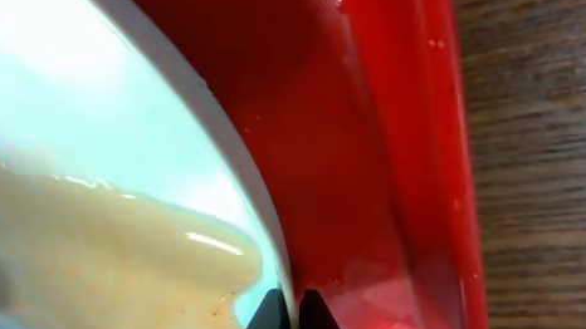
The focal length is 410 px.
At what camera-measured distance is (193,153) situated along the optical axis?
3.33 inches

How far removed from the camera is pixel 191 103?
0.08m

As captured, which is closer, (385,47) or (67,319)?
(385,47)

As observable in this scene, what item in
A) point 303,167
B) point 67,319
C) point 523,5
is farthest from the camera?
point 67,319

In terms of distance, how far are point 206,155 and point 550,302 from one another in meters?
0.08

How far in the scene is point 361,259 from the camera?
9.2 centimetres

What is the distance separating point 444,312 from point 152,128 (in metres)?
0.08

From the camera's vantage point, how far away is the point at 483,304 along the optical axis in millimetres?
93

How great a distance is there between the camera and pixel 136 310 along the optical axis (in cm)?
11.8

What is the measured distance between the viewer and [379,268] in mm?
92

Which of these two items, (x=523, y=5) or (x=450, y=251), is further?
(x=450, y=251)

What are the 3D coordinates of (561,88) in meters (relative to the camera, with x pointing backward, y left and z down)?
(-0.065, -0.043, -0.012)

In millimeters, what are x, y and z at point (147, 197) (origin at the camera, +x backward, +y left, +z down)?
(-94, 34, 8)

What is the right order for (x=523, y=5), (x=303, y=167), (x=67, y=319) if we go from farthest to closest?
(x=67, y=319)
(x=303, y=167)
(x=523, y=5)

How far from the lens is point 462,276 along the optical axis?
0.291 feet

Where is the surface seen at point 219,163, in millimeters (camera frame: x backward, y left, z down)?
(-84, 15, 0)

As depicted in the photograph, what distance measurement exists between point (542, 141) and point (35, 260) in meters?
0.13

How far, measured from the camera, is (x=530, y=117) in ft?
0.23

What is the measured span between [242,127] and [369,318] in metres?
0.06

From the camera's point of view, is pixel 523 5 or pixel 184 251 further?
pixel 184 251

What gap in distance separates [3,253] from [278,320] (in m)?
0.09

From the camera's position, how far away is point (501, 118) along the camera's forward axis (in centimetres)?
7.0

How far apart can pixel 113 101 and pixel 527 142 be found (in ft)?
0.26
